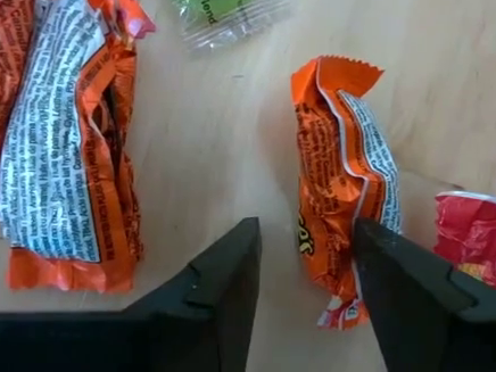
(1) If I wanted my jaws lined up with the orange candy packet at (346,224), how far would I slide sideways (cm)?
Solution: 0.9 centimetres to the right
(2) The orange candy packet — depth (cm)?
Solution: 10.1 centimetres
